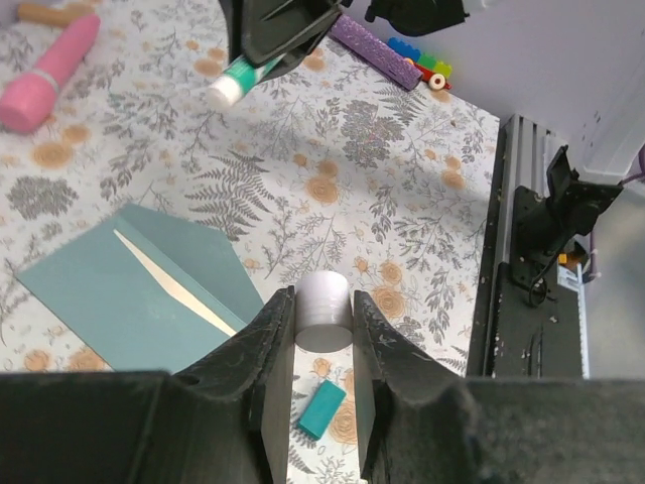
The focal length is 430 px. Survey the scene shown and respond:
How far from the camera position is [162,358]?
1.300 feet

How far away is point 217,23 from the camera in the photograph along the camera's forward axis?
717 millimetres

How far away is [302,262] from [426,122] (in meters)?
0.380

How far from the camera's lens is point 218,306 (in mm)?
440

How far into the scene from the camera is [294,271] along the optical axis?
0.489 metres

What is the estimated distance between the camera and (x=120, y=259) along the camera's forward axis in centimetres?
43.8

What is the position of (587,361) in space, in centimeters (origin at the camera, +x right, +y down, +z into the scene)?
(33.4, 15.1, 53.4)

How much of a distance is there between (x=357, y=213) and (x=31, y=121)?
386mm

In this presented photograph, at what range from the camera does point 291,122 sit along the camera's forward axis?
63.2 cm

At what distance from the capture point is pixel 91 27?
0.595m

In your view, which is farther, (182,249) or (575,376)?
(575,376)

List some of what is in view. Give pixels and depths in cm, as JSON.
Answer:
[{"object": "grey-white cylindrical cap", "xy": [323, 312], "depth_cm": 13.5}, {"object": "envelope", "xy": [123, 292], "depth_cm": 42.0}]

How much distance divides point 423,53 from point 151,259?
61.9cm

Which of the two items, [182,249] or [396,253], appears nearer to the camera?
[182,249]

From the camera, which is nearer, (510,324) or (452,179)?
(510,324)

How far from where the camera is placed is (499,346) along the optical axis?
20.09 inches

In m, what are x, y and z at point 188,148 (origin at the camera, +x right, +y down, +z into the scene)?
(-0.168, -0.117, 0.548)
